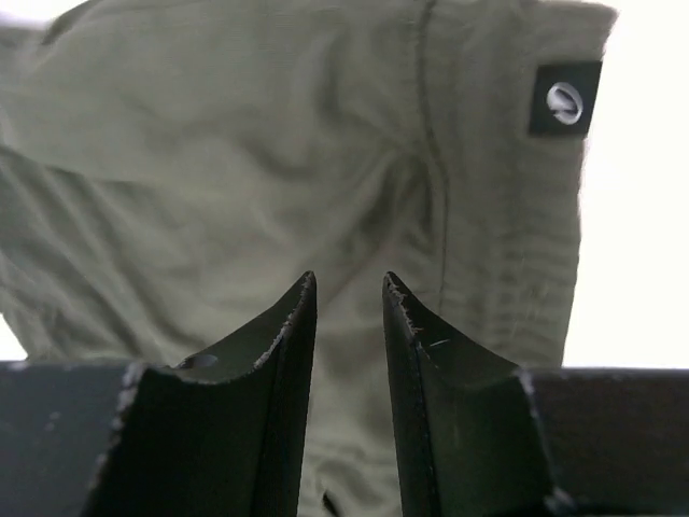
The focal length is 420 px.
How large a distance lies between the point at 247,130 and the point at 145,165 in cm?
8.1

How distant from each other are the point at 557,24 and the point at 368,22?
0.067 meters

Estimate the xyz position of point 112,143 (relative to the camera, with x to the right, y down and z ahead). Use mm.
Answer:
(-141, -67, 253)

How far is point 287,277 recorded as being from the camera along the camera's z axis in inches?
8.66

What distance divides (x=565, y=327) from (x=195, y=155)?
198 millimetres

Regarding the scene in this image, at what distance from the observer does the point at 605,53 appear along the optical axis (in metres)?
0.149

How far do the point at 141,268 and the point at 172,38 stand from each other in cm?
14.4

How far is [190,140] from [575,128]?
0.600 feet

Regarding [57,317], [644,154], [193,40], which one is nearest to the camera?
[644,154]

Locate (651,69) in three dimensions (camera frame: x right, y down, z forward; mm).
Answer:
(105, -64, 146)

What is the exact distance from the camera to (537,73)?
0.488 ft

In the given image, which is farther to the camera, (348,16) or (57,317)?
(57,317)

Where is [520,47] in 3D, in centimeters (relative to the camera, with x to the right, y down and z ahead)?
(6.0, -7.2, 14.7)

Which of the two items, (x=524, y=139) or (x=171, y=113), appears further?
(x=171, y=113)

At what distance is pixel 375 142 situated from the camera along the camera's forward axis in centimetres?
17.9

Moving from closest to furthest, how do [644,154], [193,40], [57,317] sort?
[644,154] < [193,40] < [57,317]

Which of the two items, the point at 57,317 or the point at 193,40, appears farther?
the point at 57,317

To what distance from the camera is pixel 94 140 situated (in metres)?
0.259

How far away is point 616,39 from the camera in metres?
0.147

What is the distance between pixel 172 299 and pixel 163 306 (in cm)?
1.1

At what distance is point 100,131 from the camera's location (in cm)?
25.4

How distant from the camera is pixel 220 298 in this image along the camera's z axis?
0.824ft

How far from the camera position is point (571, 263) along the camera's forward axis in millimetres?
169
